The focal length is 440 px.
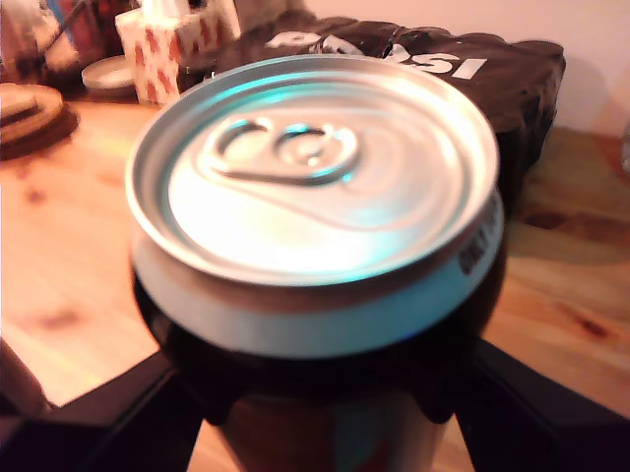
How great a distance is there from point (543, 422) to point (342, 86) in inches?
2.82

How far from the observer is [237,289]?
61mm

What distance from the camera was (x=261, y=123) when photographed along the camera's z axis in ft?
0.26

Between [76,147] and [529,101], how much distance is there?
566 millimetres

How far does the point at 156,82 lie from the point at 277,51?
252 millimetres

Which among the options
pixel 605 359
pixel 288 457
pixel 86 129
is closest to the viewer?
pixel 288 457

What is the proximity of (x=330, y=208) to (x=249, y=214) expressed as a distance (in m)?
0.01

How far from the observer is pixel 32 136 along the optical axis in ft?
1.99

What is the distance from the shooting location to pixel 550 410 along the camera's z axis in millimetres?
82

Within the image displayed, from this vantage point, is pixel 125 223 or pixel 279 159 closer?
pixel 279 159

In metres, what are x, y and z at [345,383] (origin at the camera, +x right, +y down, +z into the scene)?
(0.003, 0.020, 0.062)

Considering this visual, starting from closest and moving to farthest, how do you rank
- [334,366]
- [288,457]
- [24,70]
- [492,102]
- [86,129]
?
1. [334,366]
2. [288,457]
3. [492,102]
4. [86,129]
5. [24,70]

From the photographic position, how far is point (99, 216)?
493mm

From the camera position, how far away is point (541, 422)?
8.0 cm

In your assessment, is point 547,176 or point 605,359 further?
point 547,176

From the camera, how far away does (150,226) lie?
67mm

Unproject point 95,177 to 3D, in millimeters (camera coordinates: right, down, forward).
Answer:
(-280, -76, 555)

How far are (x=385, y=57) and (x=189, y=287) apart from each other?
494mm

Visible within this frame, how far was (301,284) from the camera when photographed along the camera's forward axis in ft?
0.19

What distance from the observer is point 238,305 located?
0.06 m

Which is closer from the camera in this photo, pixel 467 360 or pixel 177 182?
pixel 177 182

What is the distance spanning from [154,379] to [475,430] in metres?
0.07

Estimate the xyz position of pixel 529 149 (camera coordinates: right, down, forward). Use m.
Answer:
(0.185, -0.079, 0.399)
